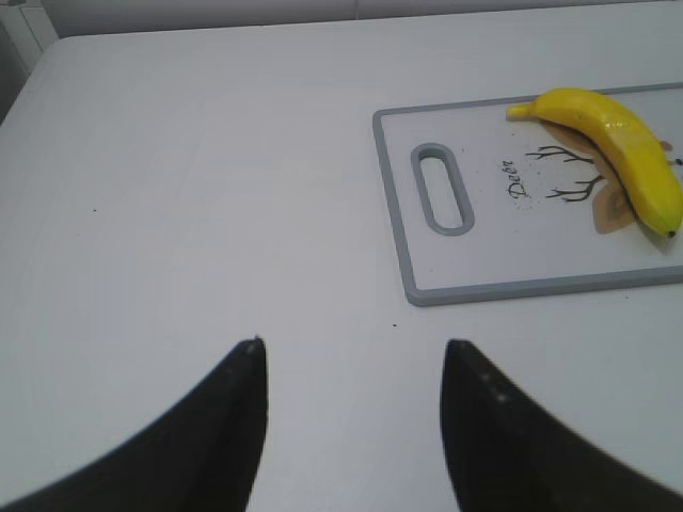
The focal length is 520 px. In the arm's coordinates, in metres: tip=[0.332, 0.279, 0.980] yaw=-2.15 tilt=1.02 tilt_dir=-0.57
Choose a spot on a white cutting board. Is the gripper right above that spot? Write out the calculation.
White cutting board: pixel (531, 242)
Spot straight below the gripper: below the image
Gap right in the image ≈ 0.142 m
Gap up in the image ≈ 0.209 m
Image right, in the arm's axes = (cos(yaw), sin(yaw)) = (cos(-2.15), sin(-2.15)) = (-0.547, -0.837)
Image up, in the arm's axes = (-sin(yaw), cos(yaw)) = (0.837, -0.547)
Move = gap right × image right + gap up × image up = 0.142 × (-0.547, -0.837) + 0.209 × (0.837, -0.547) = (0.097, -0.233) m
Target = tip + move = (0.332, 0.279) + (0.097, -0.233) = (0.429, 0.046) m
Length of the move = √(0.097² + (-0.233)²) = 0.252 m
Lined up (within 0.02 m)? 0.252 ≥ 0.02, so no
